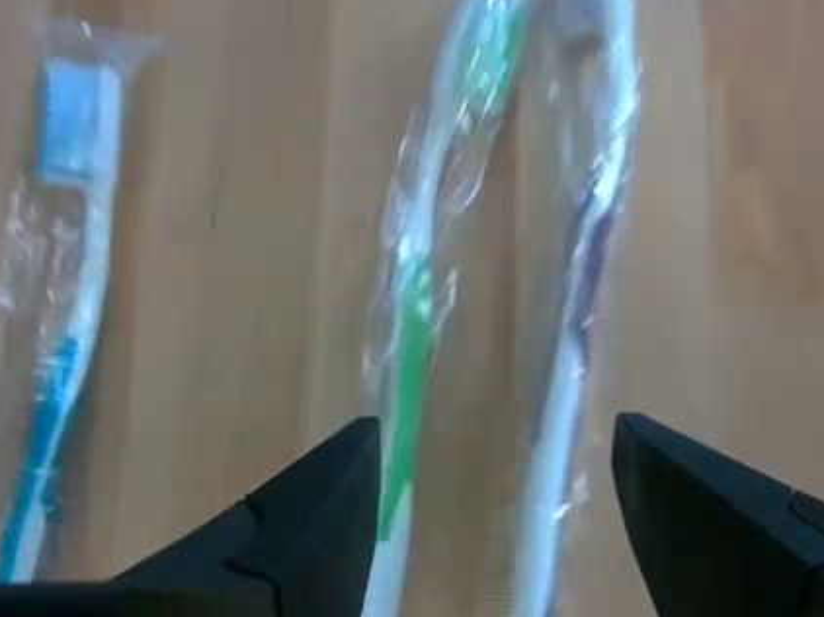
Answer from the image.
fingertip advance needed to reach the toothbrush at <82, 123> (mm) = 69
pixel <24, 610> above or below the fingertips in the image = below
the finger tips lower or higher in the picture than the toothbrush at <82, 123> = lower
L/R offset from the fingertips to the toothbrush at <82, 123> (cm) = left: 10
